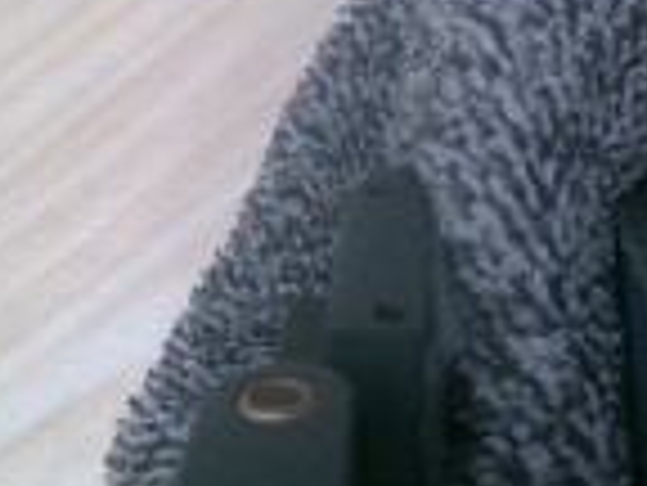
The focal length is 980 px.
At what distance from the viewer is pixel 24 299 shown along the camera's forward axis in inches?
5.57

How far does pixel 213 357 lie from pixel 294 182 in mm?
19

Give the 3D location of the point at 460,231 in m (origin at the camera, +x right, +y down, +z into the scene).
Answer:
(0.011, -0.001, 0.079)

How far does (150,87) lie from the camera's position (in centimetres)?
14.5

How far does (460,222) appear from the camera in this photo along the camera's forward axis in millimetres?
79

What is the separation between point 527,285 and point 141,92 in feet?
0.276

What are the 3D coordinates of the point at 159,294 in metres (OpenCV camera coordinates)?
(-0.022, 0.007, 0.139)

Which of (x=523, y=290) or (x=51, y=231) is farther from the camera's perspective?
(x=51, y=231)

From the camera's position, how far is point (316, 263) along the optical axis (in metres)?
0.095

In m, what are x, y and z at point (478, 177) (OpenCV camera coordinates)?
(0.013, -0.005, 0.079)

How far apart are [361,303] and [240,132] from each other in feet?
0.241

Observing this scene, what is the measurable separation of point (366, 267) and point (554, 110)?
0.067ft

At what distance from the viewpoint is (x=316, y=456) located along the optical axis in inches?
2.54

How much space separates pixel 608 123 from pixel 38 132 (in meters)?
0.093

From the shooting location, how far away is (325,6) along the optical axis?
14.3 centimetres

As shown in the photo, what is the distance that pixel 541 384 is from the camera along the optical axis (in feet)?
0.250

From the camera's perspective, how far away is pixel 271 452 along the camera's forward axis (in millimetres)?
65

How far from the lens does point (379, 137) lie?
94 mm
